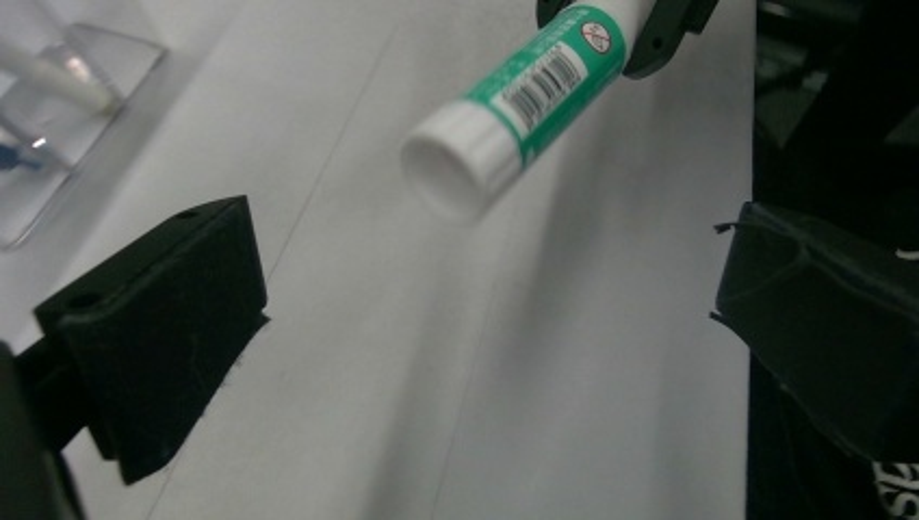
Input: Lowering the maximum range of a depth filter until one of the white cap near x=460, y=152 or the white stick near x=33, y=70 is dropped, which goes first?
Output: The white stick.
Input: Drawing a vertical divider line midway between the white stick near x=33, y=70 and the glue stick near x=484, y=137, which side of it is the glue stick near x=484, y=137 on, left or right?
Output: Right.
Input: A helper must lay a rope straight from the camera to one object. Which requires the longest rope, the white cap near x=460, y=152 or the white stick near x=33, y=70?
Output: The white stick.
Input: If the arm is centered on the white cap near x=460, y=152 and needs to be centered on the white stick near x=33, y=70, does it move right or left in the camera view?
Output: Left.
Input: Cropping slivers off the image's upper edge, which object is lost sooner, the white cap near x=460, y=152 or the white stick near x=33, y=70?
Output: The white stick.
